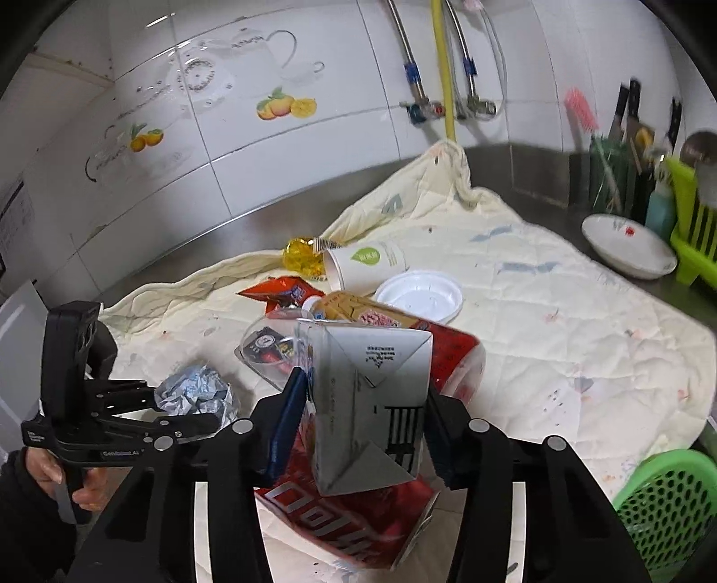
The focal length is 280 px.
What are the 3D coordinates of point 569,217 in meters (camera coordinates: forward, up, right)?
(0.407, 0.174, 0.419)

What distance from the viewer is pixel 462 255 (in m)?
0.358

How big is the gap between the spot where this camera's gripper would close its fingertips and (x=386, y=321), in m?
0.076

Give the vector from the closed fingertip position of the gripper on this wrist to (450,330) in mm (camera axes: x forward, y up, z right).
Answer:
(46, 20, 60)

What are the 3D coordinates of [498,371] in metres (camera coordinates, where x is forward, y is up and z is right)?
(0.207, -0.056, 0.119)

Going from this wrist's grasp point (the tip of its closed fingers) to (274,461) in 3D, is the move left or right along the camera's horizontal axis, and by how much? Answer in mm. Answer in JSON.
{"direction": "left", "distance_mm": 25}

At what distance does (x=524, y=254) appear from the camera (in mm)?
325

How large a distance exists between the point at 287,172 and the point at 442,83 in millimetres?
354

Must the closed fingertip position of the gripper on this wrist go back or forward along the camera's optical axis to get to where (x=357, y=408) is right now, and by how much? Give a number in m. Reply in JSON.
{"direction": "back", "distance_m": 0.035}

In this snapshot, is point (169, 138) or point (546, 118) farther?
point (546, 118)

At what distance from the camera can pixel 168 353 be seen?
0.347 meters

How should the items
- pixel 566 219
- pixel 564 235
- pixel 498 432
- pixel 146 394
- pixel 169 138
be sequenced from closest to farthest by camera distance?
pixel 498 432 < pixel 146 394 < pixel 169 138 < pixel 564 235 < pixel 566 219

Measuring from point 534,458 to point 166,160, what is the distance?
535 millimetres

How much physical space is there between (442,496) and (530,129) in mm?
696

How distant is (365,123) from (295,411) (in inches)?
19.22

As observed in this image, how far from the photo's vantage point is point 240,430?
0.073 meters

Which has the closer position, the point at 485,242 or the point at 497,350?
the point at 497,350

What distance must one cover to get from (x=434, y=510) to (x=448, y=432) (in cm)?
11.2

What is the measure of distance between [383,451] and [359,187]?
45.4 cm

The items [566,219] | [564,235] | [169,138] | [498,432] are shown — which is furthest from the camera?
[566,219]

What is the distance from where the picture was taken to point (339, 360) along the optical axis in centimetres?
9.3

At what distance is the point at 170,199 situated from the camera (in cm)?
36.2

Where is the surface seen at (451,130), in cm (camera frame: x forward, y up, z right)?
(45.9, 35.7, 19.2)

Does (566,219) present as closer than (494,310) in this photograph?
No

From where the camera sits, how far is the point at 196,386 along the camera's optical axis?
20.1 centimetres

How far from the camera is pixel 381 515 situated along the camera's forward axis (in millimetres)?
97

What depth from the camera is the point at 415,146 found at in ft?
1.545
